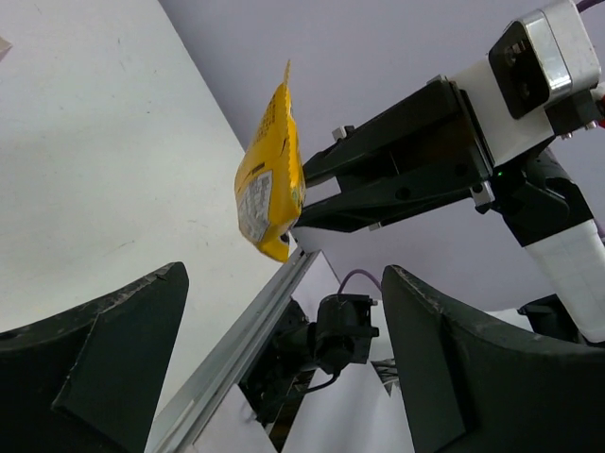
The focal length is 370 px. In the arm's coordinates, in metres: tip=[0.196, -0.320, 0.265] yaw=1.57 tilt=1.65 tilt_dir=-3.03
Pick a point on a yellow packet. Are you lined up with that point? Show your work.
Yellow packet: pixel (269, 179)
Where the gripper would land if lowered straight down: left of the picture
Gap right in the picture ≈ -0.026 m (measured in the arm's xy plane; from this camera angle, the point appears right of the landing spot)
Gap up in the picture ≈ 0.025 m
Picture right, in the arm's axes = (cos(yaw), sin(yaw)) = (cos(1.57), sin(1.57)) = (0.001, 1.000)
Picture up, in the arm's axes = (-sin(yaw), cos(yaw)) = (-1.000, 0.001)
Move = gap right × picture right + gap up × picture up = -0.026 × (0.001, 1.000) + 0.025 × (-1.000, 0.001) = (-0.025, -0.026) m
New position = tip + move = (0.196, -0.320) + (-0.025, -0.026) = (0.171, -0.346) m
Length of the move = √((-0.025)² + (-0.026)²) = 0.036 m
Lined up (within 0.02 m)? 0.036 ≥ 0.02, so no
